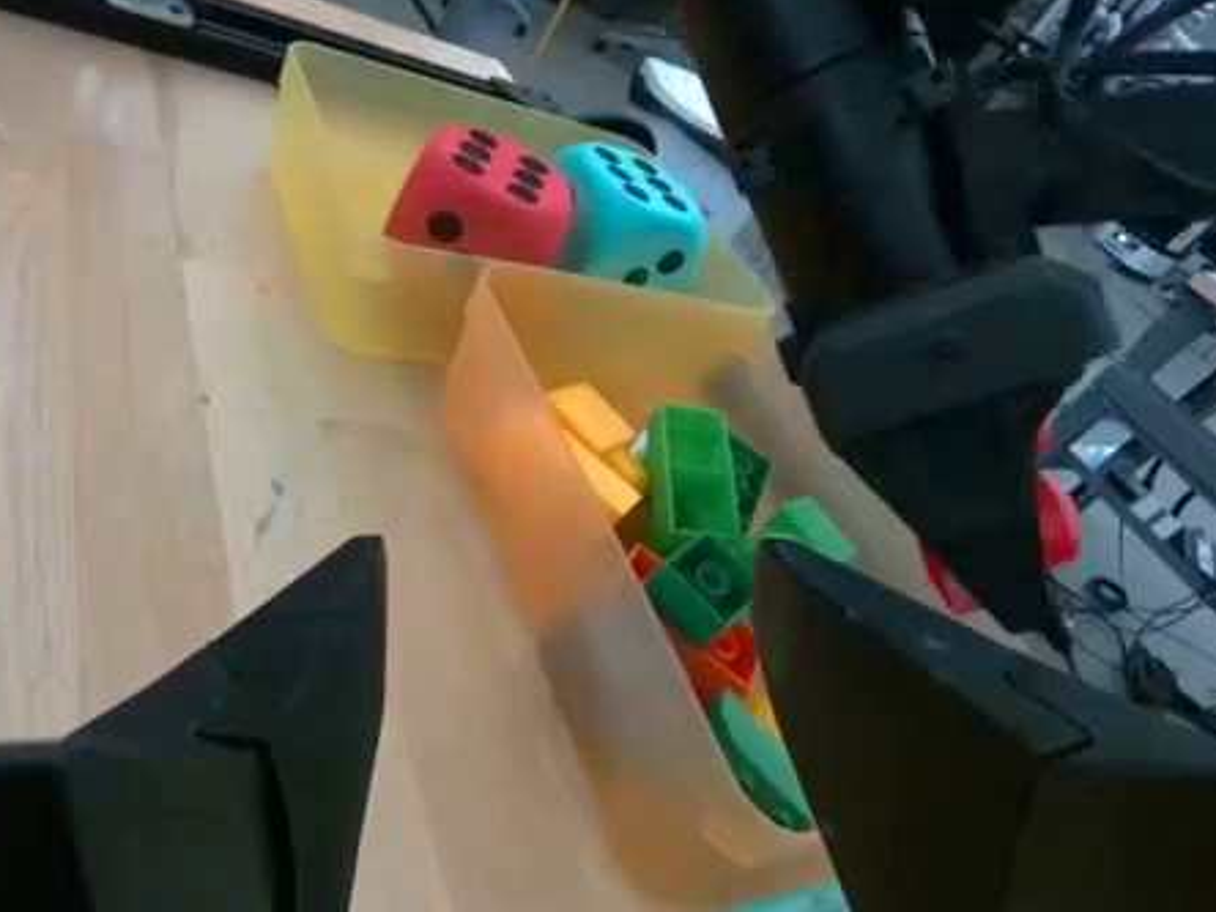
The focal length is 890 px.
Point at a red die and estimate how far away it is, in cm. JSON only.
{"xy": [486, 201], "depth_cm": 40.5}
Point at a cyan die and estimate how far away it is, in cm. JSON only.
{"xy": [639, 231], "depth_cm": 46.9}
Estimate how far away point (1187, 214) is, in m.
0.218
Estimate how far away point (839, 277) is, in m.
0.234
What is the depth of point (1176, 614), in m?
2.400
